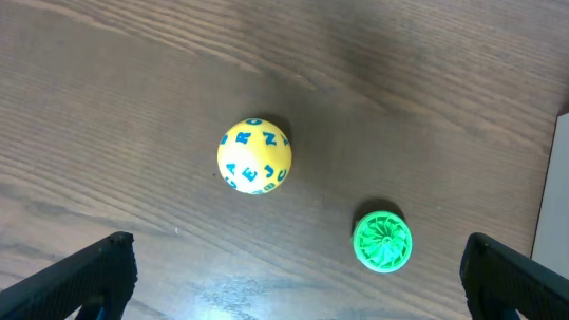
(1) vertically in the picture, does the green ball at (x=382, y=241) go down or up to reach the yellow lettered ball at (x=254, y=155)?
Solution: Up
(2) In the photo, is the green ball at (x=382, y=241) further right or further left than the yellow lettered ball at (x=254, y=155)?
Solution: Right
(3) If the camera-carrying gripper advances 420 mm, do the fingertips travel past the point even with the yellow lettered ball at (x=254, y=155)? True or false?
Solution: True
